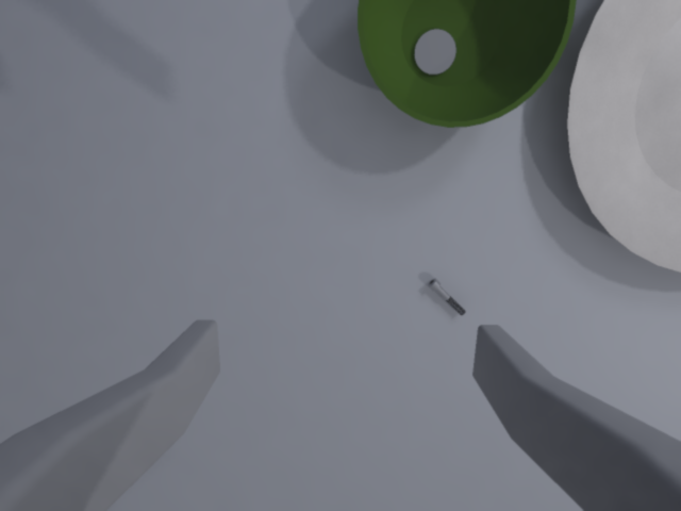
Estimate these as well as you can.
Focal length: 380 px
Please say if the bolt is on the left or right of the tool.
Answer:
right
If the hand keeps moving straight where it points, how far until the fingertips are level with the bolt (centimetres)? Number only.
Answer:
13.4
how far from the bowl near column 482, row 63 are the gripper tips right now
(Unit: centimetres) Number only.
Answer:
19.3
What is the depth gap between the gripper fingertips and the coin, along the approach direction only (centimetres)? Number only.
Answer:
13.0
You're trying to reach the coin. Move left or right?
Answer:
right
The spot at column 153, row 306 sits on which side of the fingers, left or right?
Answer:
left
